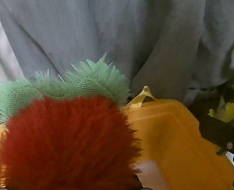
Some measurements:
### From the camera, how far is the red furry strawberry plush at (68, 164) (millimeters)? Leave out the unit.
73

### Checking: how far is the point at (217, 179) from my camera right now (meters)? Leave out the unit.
0.220

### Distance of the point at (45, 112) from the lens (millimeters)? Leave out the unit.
86

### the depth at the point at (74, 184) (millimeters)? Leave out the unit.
70

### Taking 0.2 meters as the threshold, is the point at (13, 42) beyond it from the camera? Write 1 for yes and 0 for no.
1

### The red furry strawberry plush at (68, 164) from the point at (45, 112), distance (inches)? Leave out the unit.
1.1

